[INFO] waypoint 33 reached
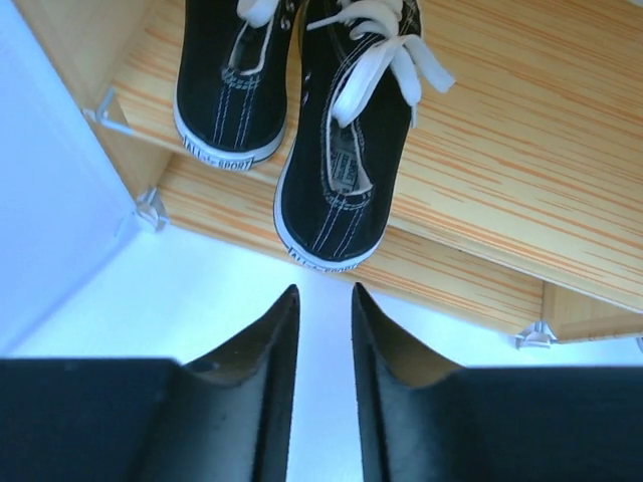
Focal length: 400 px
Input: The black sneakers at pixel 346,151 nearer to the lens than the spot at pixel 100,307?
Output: Yes
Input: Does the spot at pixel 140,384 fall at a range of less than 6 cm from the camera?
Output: Yes
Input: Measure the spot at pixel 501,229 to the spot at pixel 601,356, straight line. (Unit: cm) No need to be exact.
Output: 27 cm
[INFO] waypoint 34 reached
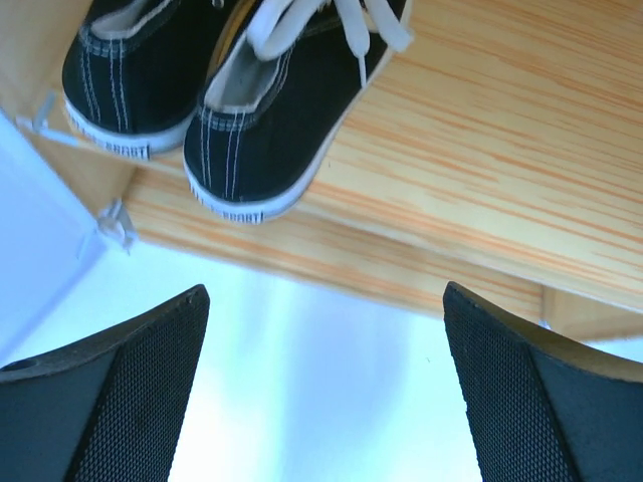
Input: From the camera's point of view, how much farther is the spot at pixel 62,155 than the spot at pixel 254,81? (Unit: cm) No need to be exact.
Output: 6 cm
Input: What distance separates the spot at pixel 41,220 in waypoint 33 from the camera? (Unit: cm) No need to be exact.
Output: 24 cm
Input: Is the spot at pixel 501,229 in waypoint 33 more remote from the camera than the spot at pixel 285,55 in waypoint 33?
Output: Yes
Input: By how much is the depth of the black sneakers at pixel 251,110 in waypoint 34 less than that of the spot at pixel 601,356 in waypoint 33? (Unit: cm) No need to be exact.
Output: 27 cm
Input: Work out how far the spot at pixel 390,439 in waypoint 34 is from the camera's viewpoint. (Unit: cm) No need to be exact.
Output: 33 cm
